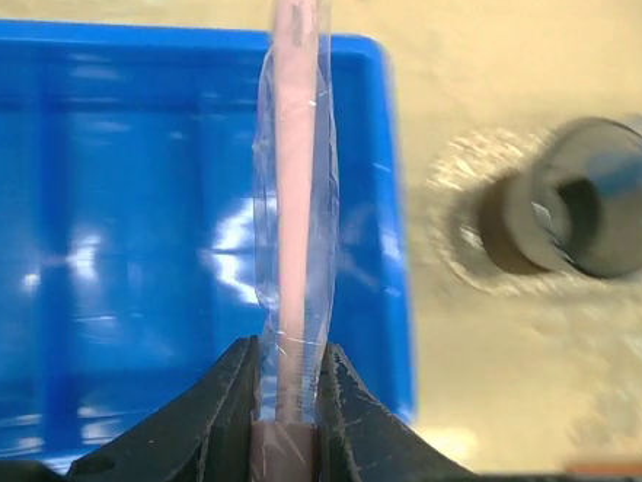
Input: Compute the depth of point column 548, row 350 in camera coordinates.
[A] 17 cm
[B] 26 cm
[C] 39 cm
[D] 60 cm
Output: [C]
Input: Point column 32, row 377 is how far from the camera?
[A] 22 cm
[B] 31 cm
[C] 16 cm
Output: [B]
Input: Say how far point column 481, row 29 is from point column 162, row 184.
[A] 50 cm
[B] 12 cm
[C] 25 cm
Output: [C]
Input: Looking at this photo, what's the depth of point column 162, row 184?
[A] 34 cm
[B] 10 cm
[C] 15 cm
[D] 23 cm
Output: [A]
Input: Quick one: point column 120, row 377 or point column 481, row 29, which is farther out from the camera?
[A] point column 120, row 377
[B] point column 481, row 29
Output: [B]
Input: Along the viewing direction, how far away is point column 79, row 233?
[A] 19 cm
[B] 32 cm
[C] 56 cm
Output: [B]
